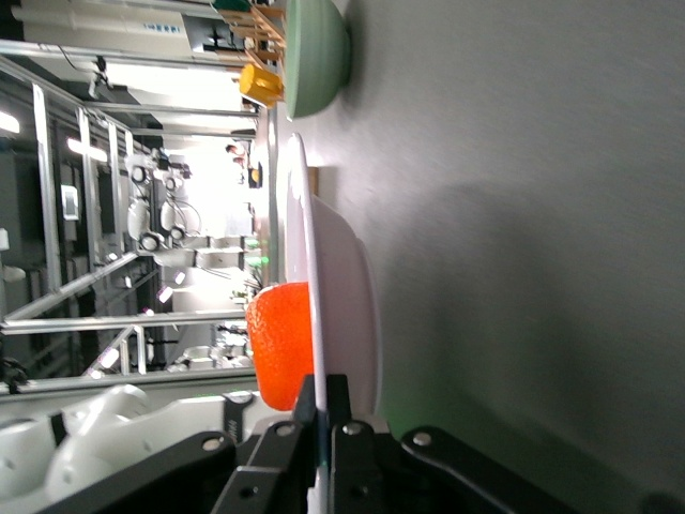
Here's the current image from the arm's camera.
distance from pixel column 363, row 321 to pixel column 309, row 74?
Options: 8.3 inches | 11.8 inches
11.8 inches
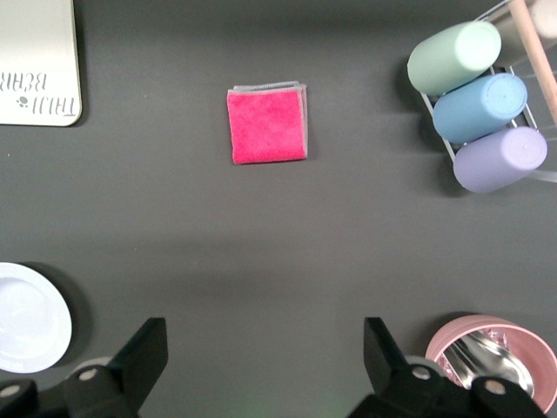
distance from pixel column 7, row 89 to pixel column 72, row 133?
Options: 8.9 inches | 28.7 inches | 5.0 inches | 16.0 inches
5.0 inches
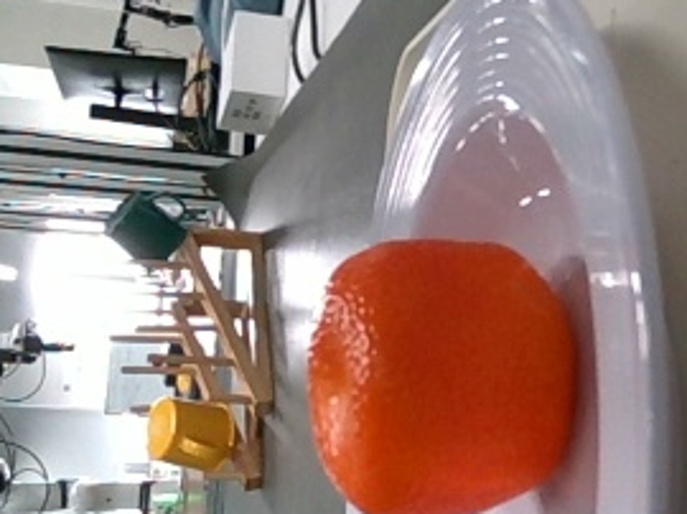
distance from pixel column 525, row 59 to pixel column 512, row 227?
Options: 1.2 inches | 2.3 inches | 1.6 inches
2.3 inches
